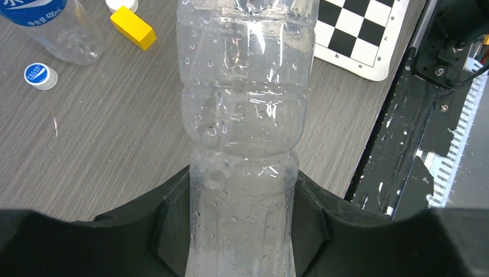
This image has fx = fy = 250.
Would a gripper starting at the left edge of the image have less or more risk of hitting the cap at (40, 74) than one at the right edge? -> more
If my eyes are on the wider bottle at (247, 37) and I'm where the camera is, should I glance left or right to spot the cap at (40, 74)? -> left
